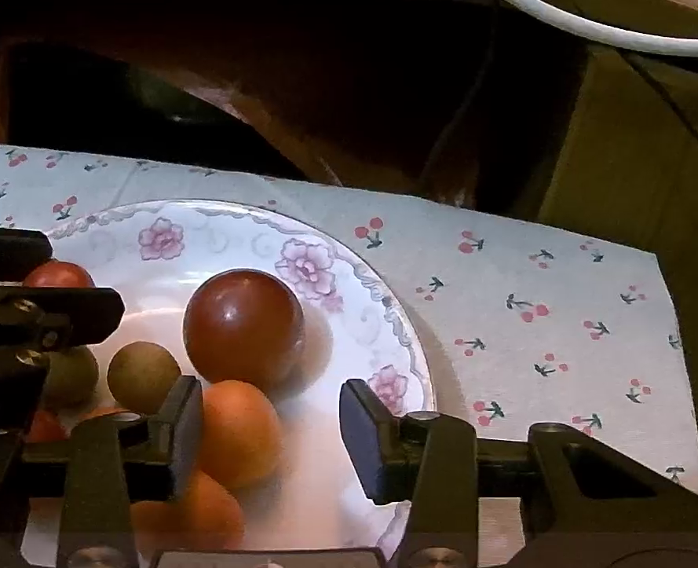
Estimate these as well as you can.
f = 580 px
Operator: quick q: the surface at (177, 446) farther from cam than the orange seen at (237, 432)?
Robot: no
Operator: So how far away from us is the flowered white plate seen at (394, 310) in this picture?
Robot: Roughly 19.6 centimetres from the viewpoint.
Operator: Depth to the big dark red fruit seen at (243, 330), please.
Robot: 18.2 centimetres, roughly.
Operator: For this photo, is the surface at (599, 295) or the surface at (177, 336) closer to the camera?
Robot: The surface at (177, 336).
